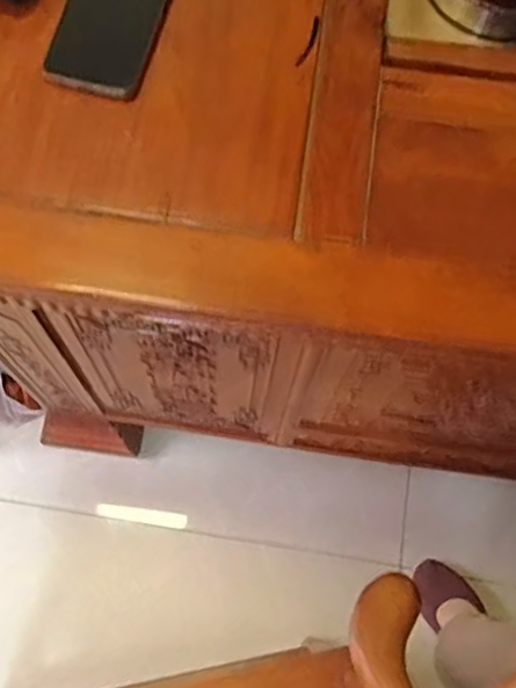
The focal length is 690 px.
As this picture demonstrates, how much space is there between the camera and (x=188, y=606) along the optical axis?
1.11 meters

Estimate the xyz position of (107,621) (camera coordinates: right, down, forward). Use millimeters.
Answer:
(-249, 457, 1095)

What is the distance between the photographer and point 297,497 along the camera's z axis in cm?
115.4

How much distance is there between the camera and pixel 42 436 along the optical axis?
1.16 metres

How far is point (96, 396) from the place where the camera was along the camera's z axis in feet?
3.10

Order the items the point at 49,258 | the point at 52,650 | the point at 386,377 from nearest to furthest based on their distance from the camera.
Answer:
the point at 49,258 < the point at 386,377 < the point at 52,650

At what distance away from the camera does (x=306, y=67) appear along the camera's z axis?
59.9 centimetres

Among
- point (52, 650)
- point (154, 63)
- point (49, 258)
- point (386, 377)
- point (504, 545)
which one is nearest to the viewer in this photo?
point (49, 258)

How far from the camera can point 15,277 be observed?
50.9 cm

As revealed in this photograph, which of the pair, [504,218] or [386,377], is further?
[386,377]

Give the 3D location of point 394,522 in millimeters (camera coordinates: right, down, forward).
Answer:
(234, 307, 1167)

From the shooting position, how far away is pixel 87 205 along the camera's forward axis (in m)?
0.54

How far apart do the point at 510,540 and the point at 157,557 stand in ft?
2.12

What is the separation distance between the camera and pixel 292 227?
0.54 m

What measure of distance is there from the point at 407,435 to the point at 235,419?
23.7 centimetres

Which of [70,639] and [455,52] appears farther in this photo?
[70,639]

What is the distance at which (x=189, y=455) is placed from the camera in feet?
3.78

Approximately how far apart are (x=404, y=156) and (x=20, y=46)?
12.90 inches

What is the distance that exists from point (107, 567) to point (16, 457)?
0.24 metres

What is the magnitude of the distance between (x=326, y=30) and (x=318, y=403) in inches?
15.99

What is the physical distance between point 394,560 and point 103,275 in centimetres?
83.3

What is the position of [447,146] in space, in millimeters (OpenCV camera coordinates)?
(151, -156, 574)

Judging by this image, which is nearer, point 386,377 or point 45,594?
point 386,377
